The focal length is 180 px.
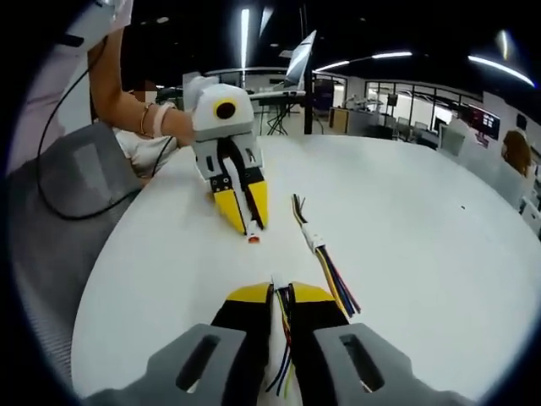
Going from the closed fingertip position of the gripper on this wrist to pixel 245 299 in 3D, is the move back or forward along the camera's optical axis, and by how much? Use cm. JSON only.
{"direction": "back", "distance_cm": 4.2}

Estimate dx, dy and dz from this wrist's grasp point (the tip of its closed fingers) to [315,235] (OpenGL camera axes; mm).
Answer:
(25, 27, -36)

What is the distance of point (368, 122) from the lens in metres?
4.30

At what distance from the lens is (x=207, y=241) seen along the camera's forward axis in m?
0.17

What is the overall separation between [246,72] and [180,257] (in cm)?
695.4

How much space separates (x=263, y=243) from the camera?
0.17 meters

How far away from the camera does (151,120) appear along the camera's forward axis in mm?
217

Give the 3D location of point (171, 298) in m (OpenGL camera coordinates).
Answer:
(-0.085, -0.074, -0.110)

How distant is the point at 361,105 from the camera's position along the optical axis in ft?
14.36

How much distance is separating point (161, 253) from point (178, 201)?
0.10 m

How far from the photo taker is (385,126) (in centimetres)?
385.5

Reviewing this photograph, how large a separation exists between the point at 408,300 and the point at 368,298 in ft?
0.13

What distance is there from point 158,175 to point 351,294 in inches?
15.53

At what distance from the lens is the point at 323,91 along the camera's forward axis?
503.1cm

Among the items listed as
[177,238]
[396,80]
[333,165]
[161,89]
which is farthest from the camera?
[161,89]

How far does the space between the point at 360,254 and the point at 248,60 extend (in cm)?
665.2

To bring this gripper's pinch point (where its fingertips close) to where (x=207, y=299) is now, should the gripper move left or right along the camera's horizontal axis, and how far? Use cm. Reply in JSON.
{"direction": "left", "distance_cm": 6.4}

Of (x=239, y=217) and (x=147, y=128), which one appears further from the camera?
(x=147, y=128)

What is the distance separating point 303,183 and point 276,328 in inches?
8.20

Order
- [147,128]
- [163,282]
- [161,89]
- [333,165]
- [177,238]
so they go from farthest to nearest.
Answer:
[161,89], [333,165], [147,128], [177,238], [163,282]

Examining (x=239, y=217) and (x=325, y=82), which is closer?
(x=239, y=217)

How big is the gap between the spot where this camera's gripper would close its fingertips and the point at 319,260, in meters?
0.03

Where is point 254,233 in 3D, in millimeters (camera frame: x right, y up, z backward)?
(-22, -27, -177)

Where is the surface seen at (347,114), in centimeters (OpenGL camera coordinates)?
(195.3, 251.7, -418.1)

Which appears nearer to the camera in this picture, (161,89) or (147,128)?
(147,128)

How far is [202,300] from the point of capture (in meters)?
0.11

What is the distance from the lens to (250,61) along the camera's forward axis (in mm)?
4549
